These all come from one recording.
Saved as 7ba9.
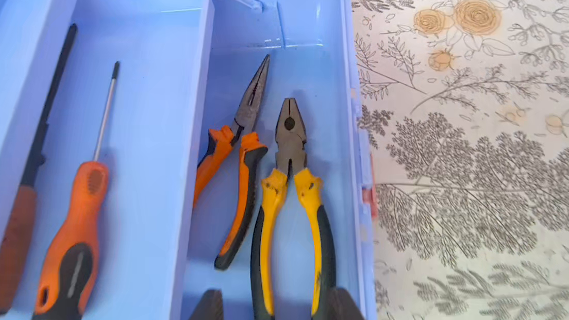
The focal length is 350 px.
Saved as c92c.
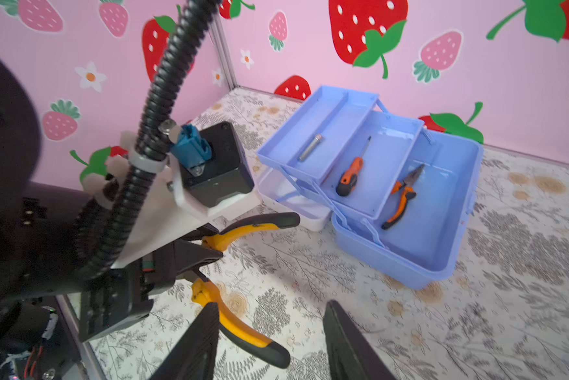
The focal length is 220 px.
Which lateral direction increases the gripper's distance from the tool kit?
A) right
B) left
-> B
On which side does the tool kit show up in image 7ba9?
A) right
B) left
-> B
